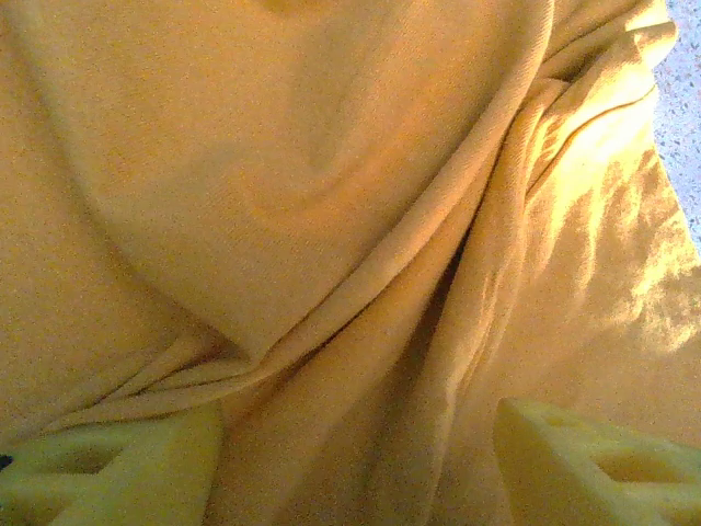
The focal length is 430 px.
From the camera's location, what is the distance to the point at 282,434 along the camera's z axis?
9.3 cm

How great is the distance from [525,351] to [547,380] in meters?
0.012

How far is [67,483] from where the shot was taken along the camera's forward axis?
0.193 ft

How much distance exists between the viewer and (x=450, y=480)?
0.353 feet

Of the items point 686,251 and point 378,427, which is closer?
point 378,427

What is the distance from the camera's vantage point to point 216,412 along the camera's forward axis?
0.093 metres

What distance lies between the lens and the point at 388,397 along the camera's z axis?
103 mm

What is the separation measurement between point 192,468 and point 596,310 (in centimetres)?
12.6

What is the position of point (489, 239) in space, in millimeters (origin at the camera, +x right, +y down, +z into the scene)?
(36, -6, 109)

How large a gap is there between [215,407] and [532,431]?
0.064 m

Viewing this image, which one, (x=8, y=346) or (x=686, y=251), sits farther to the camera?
(x=686, y=251)

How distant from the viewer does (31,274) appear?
0.269 feet

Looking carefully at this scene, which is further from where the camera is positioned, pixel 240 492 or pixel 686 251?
pixel 686 251

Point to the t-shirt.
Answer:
[330, 219]

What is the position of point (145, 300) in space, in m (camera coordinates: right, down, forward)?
(-0.041, 0.008, 0.086)

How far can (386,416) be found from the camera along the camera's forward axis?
0.103 m

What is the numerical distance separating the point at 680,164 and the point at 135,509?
0.654ft

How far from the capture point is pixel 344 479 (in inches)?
3.90
